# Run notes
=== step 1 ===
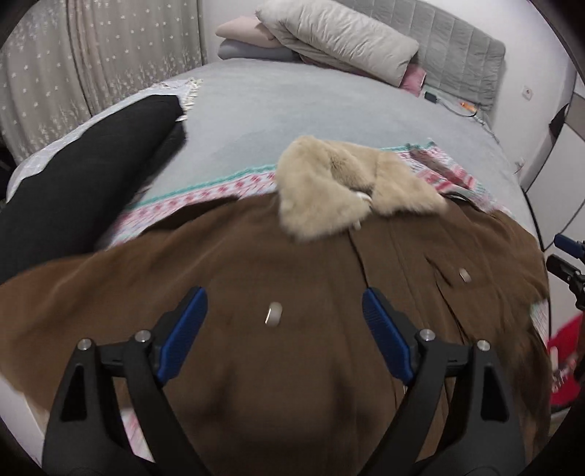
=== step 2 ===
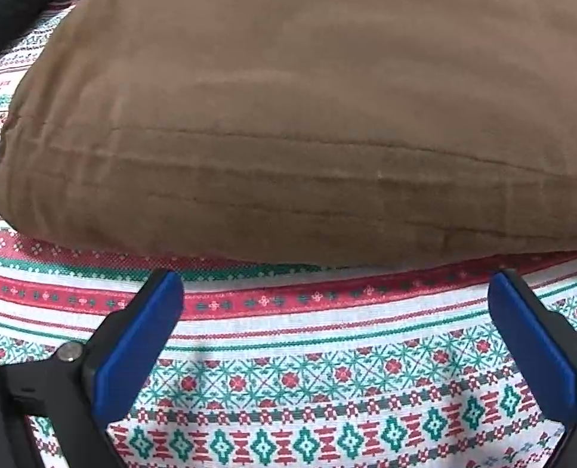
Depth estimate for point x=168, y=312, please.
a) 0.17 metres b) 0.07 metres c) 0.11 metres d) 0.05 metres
c
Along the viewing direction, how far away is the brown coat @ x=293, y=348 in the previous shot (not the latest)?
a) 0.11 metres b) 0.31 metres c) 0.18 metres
c
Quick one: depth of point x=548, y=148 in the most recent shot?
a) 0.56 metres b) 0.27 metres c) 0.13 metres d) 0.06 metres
c
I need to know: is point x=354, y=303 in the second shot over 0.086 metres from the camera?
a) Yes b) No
a
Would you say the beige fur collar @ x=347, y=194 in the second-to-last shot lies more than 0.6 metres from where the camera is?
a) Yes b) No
b
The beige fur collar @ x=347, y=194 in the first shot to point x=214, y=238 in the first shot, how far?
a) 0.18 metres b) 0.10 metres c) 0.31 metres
a
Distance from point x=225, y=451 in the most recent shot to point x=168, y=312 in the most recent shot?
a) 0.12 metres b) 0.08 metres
b
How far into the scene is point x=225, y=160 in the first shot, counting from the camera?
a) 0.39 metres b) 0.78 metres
a
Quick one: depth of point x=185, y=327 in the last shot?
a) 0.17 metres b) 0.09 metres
a
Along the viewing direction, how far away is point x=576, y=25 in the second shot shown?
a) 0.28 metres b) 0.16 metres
b
